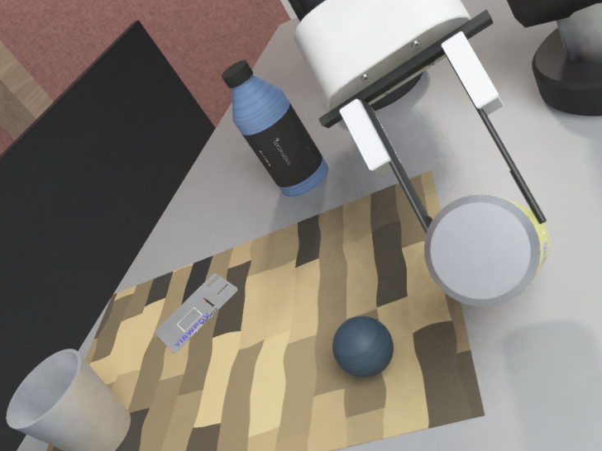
* **the spot at pixel (360, 330) camera depth (m):** 0.389
* **the cup located at (76, 415) z-depth (m):** 0.453
* **depth at the spot at pixel (145, 280) (m):** 0.675
* **sensor-to-card located at (195, 312) distance (m):** 0.573
